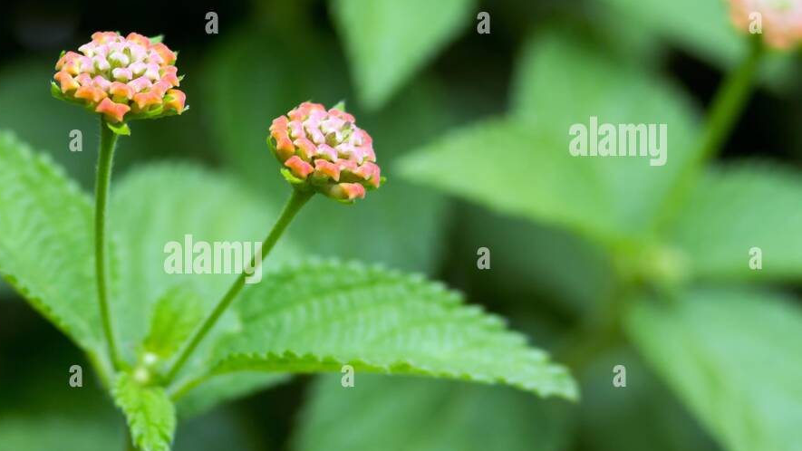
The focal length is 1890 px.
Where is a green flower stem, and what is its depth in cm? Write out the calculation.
Pixel: (101, 232)
Opposite edges: (101, 119), (115, 369)
Apparent span = √((115 - 101)² + (369 - 119)²) = 250 px
Physical span ≈ 4.1 cm
Depth = focal length · physical span / apparent span = 1890 · 4.1 / 250 = 31.0 cm
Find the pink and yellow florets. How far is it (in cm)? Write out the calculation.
Pixel: (121, 77)
Opposite edges: (56, 69), (178, 84)
Apparent span = √((178 - 56)² + (84 - 69)²) = 123 px
Physical span ≈ 2.0 cm
Depth = focal length · physical span / apparent span = 1890 · 2.0 / 123 = 30.7 cm
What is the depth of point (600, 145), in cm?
50.6
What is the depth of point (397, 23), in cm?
45.4
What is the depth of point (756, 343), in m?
0.467
